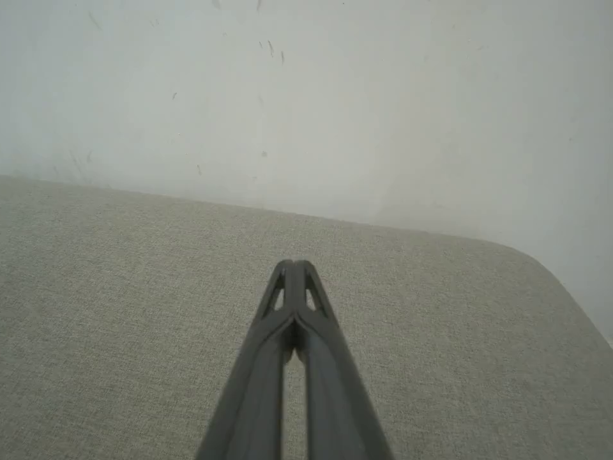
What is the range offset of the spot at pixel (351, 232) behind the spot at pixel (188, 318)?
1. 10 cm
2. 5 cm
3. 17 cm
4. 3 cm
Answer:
3.
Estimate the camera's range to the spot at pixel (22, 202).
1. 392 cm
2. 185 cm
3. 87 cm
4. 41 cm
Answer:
4.
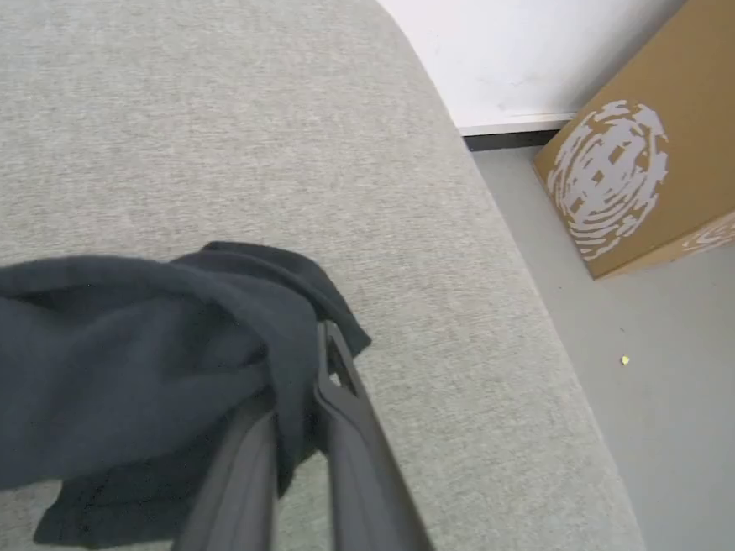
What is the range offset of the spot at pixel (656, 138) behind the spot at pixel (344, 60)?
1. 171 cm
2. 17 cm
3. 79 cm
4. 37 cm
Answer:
4.
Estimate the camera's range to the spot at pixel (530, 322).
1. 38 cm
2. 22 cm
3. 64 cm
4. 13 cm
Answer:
2.
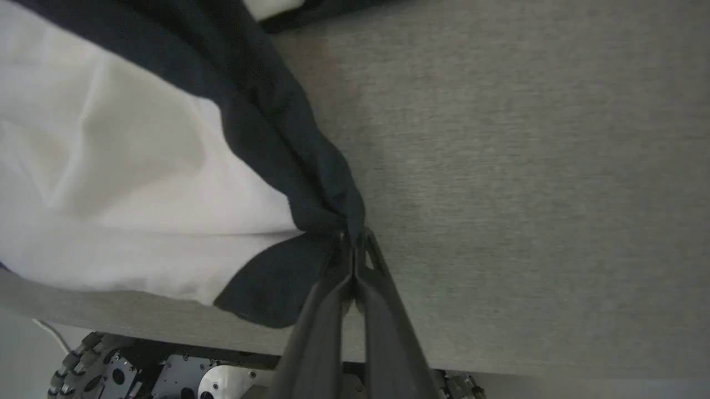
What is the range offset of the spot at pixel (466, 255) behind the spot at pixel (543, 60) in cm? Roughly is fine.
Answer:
2 cm
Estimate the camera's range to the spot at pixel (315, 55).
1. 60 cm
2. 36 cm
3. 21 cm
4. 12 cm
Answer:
4.
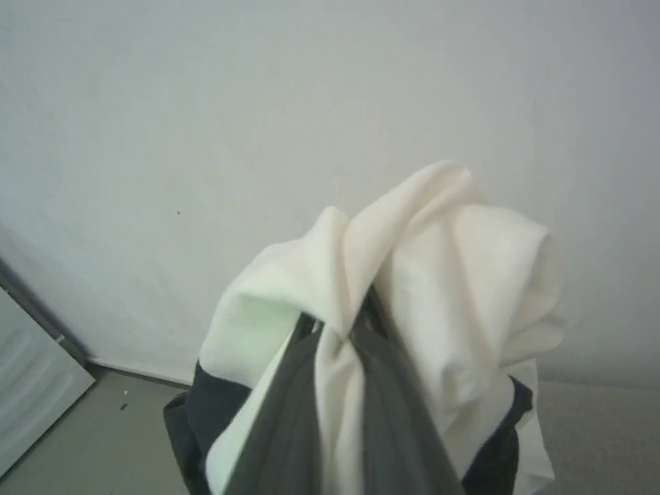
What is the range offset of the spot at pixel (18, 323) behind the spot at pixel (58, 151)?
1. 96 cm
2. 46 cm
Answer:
2.
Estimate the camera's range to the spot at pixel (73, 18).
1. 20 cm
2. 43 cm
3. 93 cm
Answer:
2.
